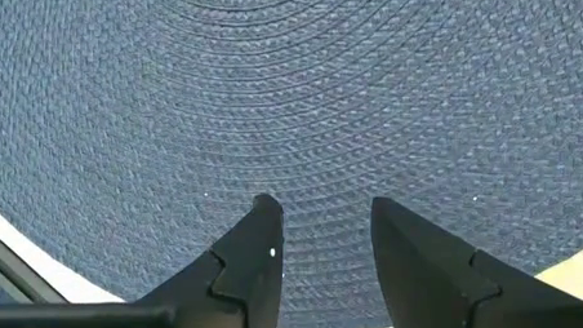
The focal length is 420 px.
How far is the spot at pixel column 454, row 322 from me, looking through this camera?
approximately 0.066 m
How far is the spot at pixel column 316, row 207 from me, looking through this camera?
approximately 0.169 m
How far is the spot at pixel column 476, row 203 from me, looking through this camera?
approximately 0.156 m
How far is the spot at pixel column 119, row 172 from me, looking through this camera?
approximately 0.184 m
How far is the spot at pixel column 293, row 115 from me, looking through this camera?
approximately 0.165 m
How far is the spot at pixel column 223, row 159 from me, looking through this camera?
approximately 0.173 m
